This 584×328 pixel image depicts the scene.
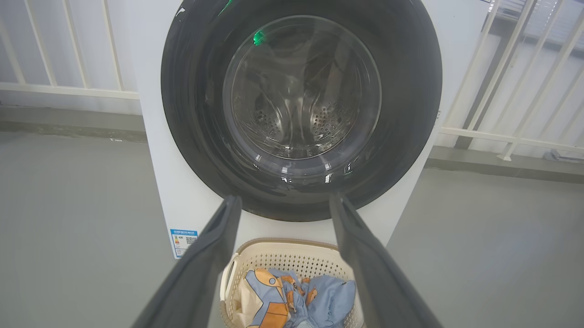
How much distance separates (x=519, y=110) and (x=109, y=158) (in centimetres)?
216.2

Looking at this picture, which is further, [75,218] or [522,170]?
[522,170]

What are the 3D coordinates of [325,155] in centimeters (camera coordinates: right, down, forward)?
(8.0, -0.6, 50.5)

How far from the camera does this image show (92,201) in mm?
795

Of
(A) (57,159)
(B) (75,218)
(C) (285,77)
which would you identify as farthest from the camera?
(A) (57,159)

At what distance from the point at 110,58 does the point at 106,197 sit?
2.283ft

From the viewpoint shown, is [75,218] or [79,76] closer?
[75,218]

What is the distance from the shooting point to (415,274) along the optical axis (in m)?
0.665

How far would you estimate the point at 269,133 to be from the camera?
486mm

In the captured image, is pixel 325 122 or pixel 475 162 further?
pixel 475 162

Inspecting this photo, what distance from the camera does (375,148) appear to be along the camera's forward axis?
1.473 feet

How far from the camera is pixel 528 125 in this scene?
1.222 meters

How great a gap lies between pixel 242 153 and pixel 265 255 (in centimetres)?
27.7

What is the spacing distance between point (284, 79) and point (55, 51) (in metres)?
1.303

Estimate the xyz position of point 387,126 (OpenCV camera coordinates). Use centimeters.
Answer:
(18.4, -5.8, 42.8)

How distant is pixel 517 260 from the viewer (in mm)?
744

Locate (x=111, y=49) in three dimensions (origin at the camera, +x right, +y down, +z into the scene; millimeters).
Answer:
(-831, -505, 1020)

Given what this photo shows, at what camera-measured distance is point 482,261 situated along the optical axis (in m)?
0.731

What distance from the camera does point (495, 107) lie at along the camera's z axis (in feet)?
3.927

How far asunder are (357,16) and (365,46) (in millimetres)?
48

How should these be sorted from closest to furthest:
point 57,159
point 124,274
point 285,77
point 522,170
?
point 285,77
point 124,274
point 57,159
point 522,170

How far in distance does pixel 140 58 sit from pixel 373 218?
59.3 centimetres

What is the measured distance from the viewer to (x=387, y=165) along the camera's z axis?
0.451m
